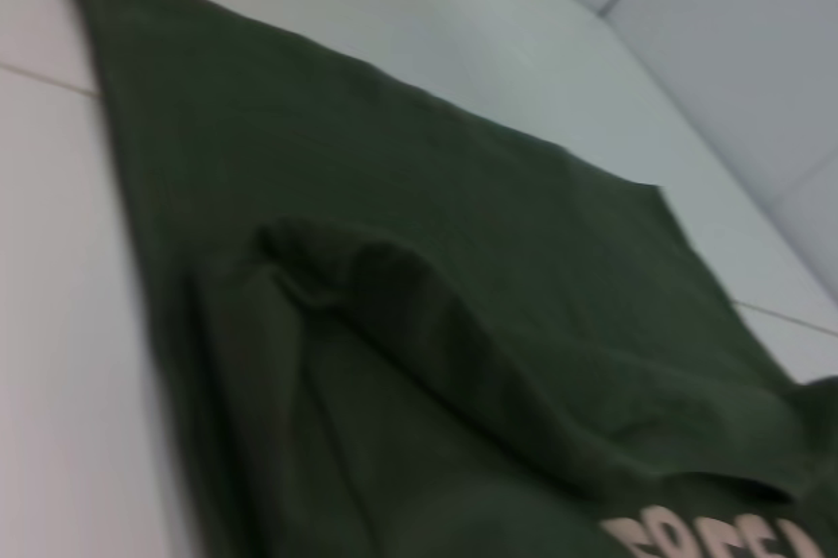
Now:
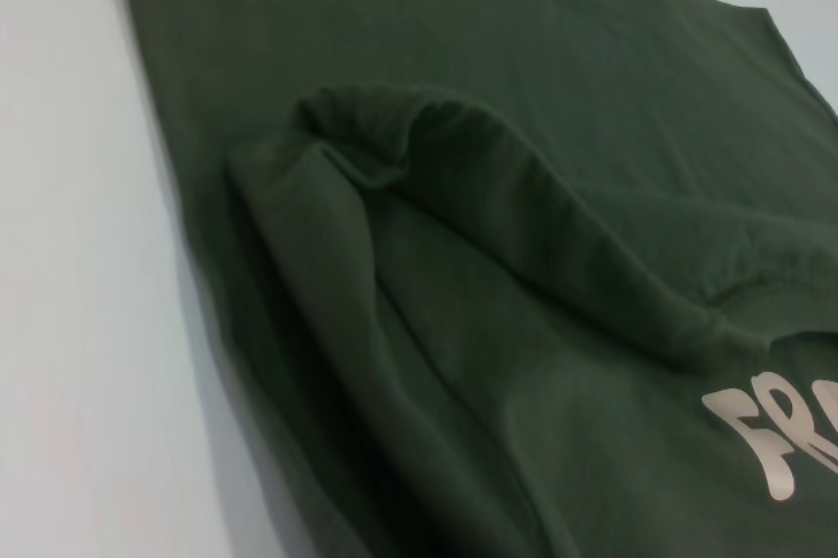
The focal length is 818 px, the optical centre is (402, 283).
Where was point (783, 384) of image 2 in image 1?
[671, 518]
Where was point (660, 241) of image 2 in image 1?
[565, 380]
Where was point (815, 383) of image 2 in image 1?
[699, 519]
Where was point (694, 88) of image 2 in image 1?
[596, 250]
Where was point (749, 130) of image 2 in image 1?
[644, 290]
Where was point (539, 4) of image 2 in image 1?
[464, 167]
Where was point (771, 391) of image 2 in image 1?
[661, 524]
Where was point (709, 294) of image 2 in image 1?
[607, 430]
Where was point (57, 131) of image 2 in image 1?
[32, 237]
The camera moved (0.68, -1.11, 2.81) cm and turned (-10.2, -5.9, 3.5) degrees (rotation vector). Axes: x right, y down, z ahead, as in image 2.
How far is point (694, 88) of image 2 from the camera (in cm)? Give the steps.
Same point in image 1: (596, 250)
Lens distortion: small
Without the rotation = (596, 250) rotated by (10.2, 5.9, -3.5) degrees = (687, 83)
Parallax in x = 687 - 694 = -7 px, too small to triangulate
Estimated depth: about 47.4 cm
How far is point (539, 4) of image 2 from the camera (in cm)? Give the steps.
Same point in image 1: (464, 167)
Lens distortion: small
Without the rotation = (464, 167) rotated by (10.2, 5.9, -3.5) degrees = (542, 4)
Parallax in x = 542 - 539 = 3 px, too small to triangulate
Estimated depth: about 43.0 cm
